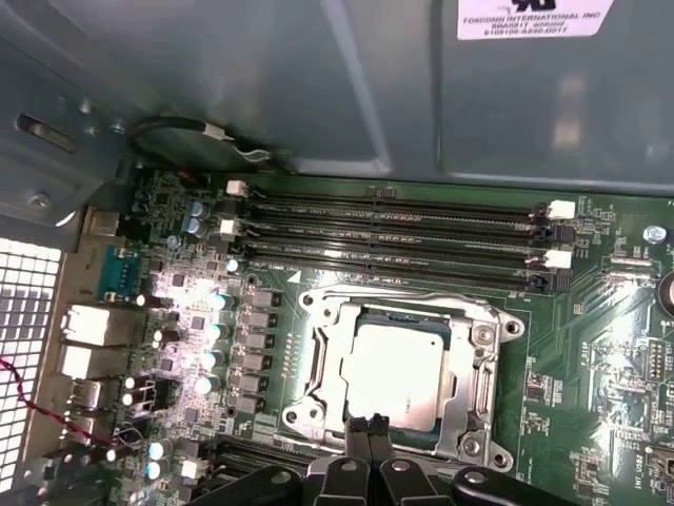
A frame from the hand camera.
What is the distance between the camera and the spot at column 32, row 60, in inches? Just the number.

5.6

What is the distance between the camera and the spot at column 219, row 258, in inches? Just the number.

8.7

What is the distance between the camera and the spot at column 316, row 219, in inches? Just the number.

8.3

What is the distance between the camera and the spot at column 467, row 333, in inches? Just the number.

7.0

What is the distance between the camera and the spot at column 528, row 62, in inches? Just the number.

4.1

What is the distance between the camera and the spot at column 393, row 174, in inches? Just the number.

7.8

